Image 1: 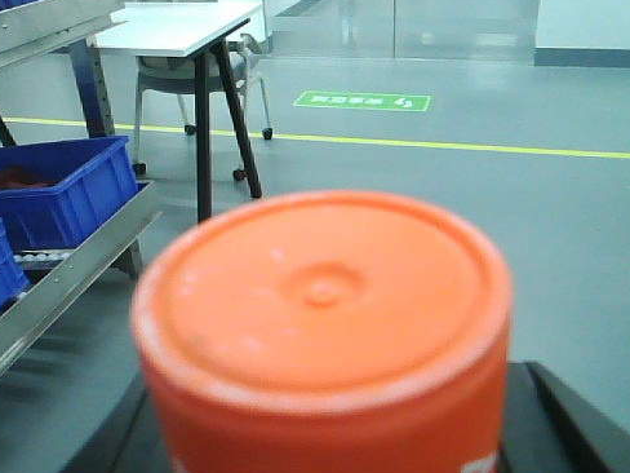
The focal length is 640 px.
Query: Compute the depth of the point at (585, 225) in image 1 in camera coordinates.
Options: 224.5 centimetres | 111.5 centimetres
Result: 224.5 centimetres
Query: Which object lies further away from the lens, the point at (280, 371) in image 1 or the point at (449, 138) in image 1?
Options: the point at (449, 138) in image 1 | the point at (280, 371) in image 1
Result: the point at (449, 138) in image 1
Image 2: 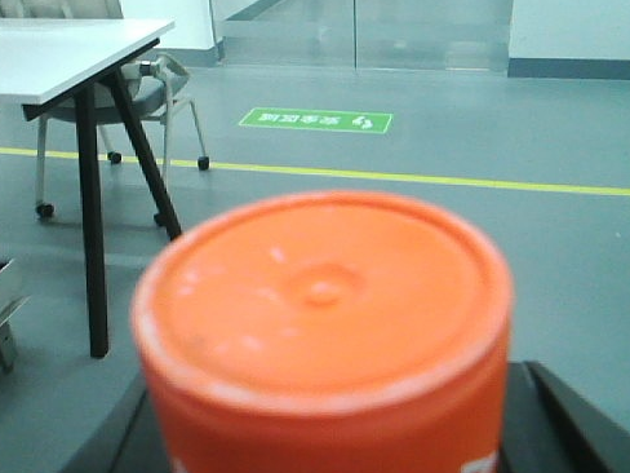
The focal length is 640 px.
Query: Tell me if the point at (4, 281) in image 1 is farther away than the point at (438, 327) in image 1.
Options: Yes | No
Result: Yes
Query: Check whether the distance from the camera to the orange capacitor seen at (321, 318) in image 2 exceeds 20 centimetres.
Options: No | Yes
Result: No
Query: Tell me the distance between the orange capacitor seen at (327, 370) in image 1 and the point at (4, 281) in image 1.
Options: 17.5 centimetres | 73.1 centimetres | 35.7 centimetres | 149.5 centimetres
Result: 149.5 centimetres
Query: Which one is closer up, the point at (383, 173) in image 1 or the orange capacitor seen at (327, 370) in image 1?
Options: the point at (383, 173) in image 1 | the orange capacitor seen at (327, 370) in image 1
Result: the orange capacitor seen at (327, 370) in image 1
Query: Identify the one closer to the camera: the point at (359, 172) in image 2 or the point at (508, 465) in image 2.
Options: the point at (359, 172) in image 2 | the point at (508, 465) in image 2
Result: the point at (508, 465) in image 2
